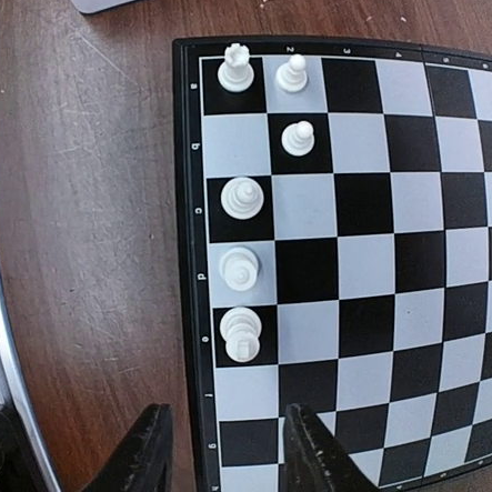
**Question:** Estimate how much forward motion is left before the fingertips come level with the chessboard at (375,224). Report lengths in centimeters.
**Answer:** 10.3

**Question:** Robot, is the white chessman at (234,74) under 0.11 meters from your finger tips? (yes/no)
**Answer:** No.

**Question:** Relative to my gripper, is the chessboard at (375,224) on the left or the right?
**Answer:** right

